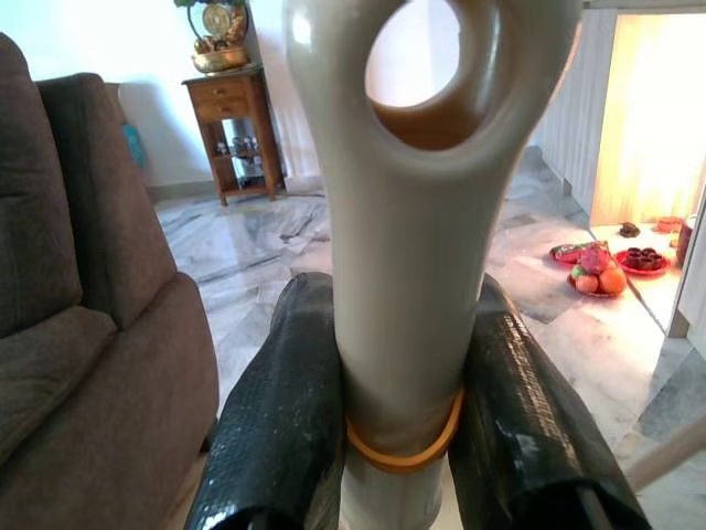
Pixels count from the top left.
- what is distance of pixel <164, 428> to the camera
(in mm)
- It's roughly 796 mm from the lens.
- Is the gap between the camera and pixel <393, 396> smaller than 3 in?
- yes
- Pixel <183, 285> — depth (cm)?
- 87.7 cm, roughly.
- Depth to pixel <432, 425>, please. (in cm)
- Depth: 6.9 cm.
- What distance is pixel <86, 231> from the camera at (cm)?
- Around 74.1 cm.
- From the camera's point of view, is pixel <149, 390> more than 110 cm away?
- no
